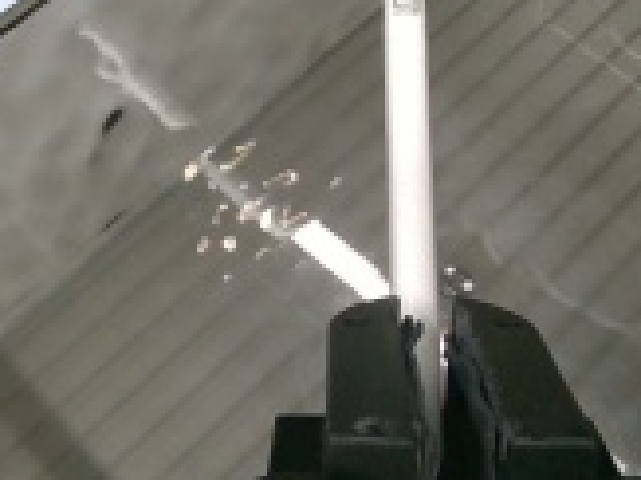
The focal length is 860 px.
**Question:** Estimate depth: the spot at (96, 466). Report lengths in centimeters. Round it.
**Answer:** 20 centimeters.

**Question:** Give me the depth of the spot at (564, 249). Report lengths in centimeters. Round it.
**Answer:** 21 centimeters.

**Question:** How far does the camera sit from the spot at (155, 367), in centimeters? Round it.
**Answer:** 21 centimeters.

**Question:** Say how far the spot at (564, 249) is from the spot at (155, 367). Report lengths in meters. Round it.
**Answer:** 0.10 meters.

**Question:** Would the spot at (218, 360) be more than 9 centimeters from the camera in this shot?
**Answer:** Yes.

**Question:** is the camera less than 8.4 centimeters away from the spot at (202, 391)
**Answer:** No.

